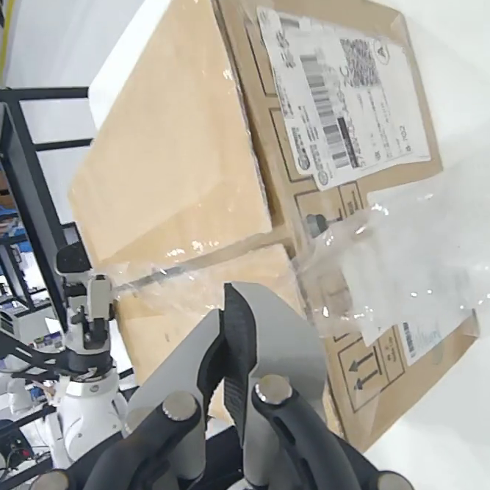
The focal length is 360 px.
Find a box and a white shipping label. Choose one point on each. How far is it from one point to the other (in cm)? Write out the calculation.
Box: pixel (220, 158), depth ≈ 16.5 cm
White shipping label: pixel (347, 96), depth ≈ 17.7 cm
Offset in the image plane ≈ 7.6 cm
Depth offset = 17.7 − 16.5 = 1.2 cm
Straight-line distance = √(offset in the image plane² + depth offset²) = √(7.6² + 1.2²) = 7.7 cm
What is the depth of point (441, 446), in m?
0.320
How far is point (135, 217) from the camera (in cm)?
26.9
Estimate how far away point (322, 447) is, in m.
0.072
